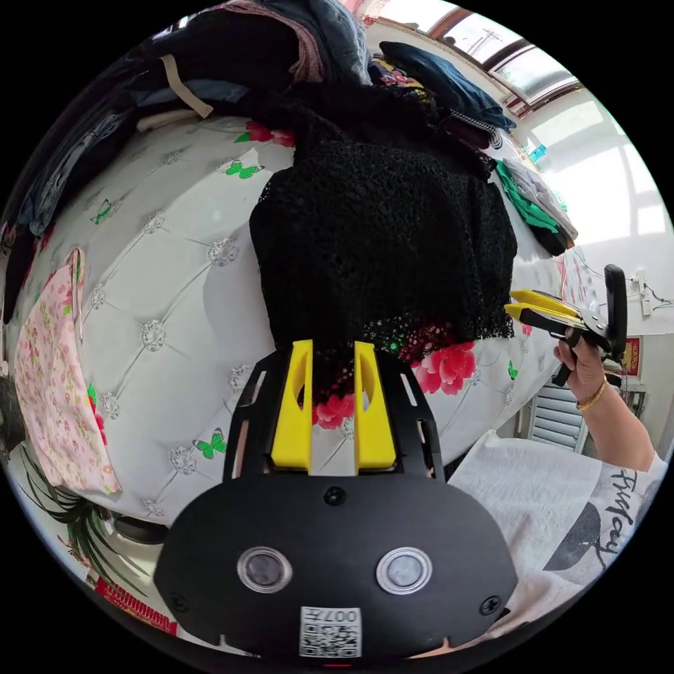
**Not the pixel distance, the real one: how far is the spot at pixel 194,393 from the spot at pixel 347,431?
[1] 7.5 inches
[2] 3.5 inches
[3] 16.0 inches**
[1] 7.5 inches

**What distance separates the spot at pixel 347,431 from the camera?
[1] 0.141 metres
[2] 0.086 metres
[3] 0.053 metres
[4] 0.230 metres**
[4] 0.230 metres

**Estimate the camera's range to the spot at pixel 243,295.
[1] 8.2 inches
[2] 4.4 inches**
[1] 8.2 inches

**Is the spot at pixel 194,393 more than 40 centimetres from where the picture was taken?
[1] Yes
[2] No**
[2] No

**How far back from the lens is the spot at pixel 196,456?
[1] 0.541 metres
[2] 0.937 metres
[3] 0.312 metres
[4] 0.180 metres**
[4] 0.180 metres

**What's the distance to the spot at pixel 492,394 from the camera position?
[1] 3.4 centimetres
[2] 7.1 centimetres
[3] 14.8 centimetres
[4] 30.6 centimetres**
[4] 30.6 centimetres

